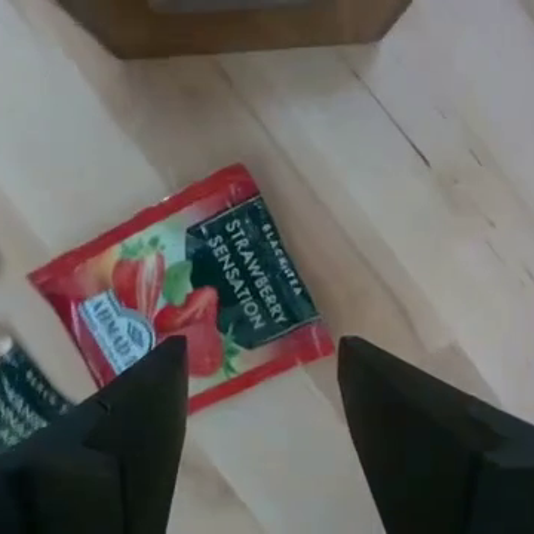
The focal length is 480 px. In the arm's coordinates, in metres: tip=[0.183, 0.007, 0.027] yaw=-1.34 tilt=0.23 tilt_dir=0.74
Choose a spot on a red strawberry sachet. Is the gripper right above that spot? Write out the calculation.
Red strawberry sachet: pixel (181, 307)
Spot straight below the gripper: (267, 309)
Offset right in the image ≈ -0.027 m
Offset up in the image ≈ 0.000 m
Image right, in the arm's axes = (cos(yaw), sin(yaw)) = (cos(-1.34), sin(-1.34)) = (0.229, -0.973)
Image up, in the arm's axes = (-sin(yaw), cos(yaw)) = (0.973, 0.229)
Move = offset right × image right + offset up × image up = -0.027 × (0.229, -0.973) + 0.000 × (0.973, 0.229) = (-0.006, 0.026) m
Goal = tip + move = (0.183, 0.007) + (-0.006, 0.026) = (0.177, 0.033) m
Length of the move = √((-0.006)² + 0.026²) = 0.027 m
Lined up (within 0.02 m)? 0.027 ≥ 0.02, so no
